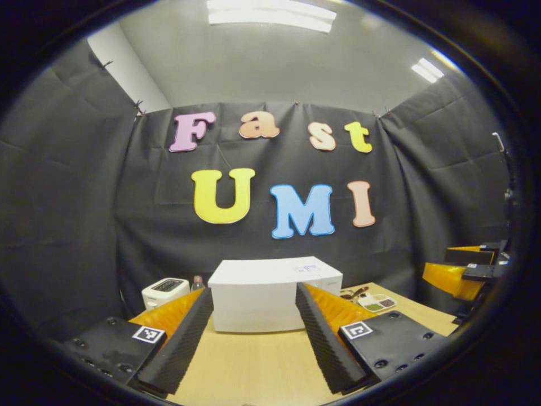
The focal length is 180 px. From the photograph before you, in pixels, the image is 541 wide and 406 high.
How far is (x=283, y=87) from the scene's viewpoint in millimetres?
2050

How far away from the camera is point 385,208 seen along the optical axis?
106.4cm

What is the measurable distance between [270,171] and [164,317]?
0.99 meters

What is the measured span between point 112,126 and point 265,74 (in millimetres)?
2007

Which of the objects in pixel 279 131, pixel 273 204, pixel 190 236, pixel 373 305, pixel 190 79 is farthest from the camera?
pixel 190 79

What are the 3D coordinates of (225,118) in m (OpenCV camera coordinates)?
(-0.290, -0.665, 1.084)

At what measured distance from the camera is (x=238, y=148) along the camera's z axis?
3.376ft

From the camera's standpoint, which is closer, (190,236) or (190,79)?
(190,236)

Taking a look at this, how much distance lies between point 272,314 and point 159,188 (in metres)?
0.92

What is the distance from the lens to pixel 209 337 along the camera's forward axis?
0.45 meters

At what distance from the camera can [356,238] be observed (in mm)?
987

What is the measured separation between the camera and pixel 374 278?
2.988ft

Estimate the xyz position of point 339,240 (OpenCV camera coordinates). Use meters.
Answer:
(0.406, 0.242, 0.976)

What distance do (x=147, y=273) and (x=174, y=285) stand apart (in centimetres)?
34.7

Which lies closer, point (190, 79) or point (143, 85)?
point (143, 85)

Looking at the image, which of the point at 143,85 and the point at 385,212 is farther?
the point at 143,85

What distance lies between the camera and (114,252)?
2.314 ft

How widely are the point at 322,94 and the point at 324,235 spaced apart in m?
2.32

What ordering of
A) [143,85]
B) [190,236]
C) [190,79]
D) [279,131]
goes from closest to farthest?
[190,236] < [279,131] < [143,85] < [190,79]

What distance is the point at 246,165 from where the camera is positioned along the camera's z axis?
3.300 feet

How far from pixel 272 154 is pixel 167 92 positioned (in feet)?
7.89

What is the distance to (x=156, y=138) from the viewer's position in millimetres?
973

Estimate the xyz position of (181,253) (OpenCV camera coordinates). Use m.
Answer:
(-0.457, 0.300, 0.822)
